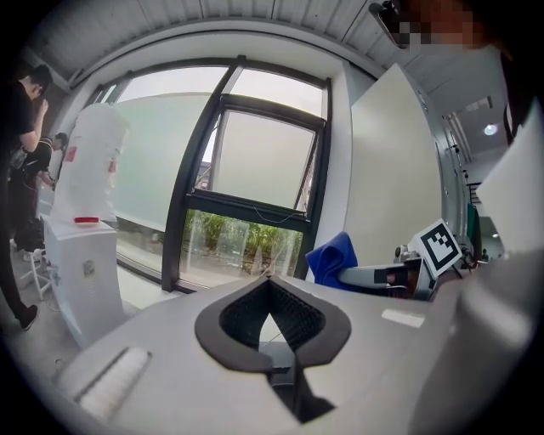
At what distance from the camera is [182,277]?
83.4cm

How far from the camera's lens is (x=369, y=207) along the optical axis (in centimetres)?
45.2

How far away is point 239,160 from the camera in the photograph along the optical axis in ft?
3.281

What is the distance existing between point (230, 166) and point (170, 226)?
65.0 cm

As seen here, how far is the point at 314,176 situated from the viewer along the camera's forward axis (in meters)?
0.864

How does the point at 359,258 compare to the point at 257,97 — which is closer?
the point at 359,258

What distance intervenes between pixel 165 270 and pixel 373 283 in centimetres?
106.1

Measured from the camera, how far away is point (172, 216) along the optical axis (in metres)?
0.699

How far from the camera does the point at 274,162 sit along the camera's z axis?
40.49 inches

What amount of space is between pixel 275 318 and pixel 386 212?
501 millimetres

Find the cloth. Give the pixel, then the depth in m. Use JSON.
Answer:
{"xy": [333, 257], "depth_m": 0.182}

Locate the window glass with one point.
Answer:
(246, 247)

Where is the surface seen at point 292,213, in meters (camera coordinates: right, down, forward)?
(0.148, -0.014, 0.840)

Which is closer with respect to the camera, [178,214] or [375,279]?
[375,279]

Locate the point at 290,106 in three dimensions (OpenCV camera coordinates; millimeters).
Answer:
(162, -896, 859)

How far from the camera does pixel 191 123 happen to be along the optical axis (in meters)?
0.788

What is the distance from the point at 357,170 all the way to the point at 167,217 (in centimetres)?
112.4

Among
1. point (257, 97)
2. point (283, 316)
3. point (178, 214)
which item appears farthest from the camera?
point (257, 97)

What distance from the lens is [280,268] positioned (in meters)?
1.016
